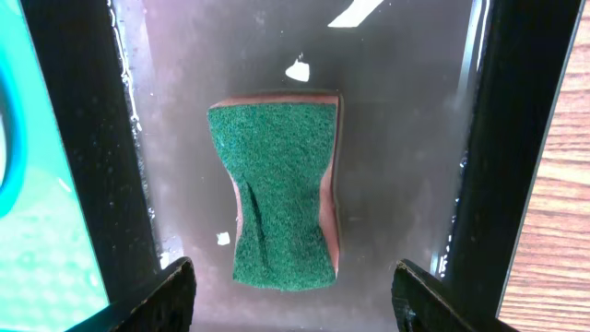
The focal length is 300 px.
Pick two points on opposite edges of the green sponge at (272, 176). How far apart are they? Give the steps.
True size ≈ 8.4 cm
Edge pixels: (272, 103), (272, 288)
Size in the image = 288 − 103 = 185 px
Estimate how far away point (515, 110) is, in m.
0.114
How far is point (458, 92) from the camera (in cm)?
13.7
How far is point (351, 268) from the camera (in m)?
0.176
